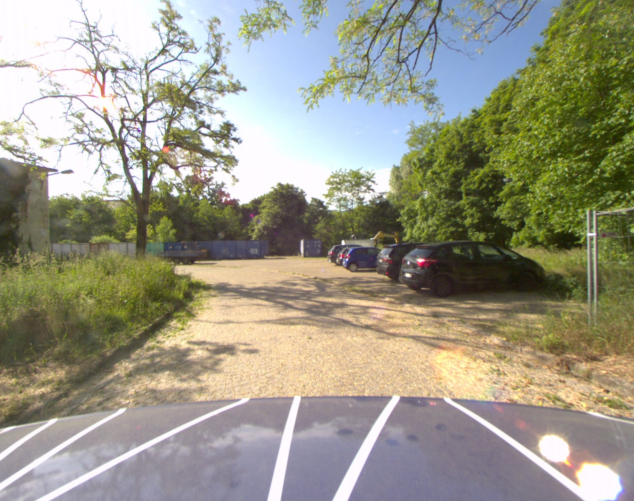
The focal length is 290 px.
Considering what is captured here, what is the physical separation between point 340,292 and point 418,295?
103 inches

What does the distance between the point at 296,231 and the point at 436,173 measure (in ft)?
93.1

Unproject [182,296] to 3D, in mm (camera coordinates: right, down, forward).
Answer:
(-4368, 1481, 9092)

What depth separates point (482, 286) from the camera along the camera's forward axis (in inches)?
354

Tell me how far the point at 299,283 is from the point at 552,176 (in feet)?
35.9

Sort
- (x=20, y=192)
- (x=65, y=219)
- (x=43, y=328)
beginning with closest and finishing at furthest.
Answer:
(x=43, y=328) → (x=20, y=192) → (x=65, y=219)

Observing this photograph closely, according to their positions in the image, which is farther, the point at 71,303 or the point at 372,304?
the point at 372,304

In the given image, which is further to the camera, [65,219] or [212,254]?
[65,219]

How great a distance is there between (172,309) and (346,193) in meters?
48.2

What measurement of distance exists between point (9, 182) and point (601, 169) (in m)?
23.4

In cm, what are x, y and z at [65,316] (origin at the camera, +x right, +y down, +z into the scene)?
(-427, 112, 465)

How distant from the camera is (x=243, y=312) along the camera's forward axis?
7.76 metres

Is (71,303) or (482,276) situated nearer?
(71,303)

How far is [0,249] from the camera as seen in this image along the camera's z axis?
37.9 feet

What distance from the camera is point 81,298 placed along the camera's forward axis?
5468 mm

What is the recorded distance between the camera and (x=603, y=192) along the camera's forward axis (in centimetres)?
1212

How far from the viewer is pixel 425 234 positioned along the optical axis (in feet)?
109

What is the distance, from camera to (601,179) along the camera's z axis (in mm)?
11042

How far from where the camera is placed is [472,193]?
29825 millimetres

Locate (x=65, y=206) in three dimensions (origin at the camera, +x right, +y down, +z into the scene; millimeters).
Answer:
(-50876, -8781, 55441)

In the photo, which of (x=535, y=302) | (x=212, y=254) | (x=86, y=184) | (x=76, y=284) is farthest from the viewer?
(x=212, y=254)

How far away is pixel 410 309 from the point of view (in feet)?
25.7

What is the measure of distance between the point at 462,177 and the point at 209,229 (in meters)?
47.1
